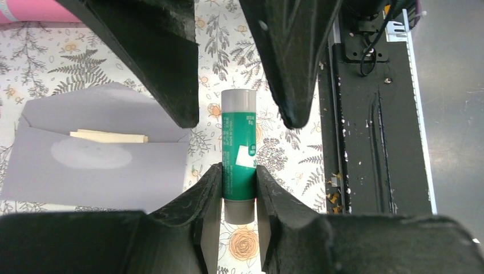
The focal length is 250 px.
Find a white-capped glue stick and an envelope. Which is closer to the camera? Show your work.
White-capped glue stick: at (239, 164), depth ≈ 13.0 cm
Envelope: at (68, 170), depth ≈ 31.4 cm
Compare the depths: 13.0 < 31.4
Closer: white-capped glue stick
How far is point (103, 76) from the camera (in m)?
0.34
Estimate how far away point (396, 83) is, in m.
0.37
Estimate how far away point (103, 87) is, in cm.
33.6
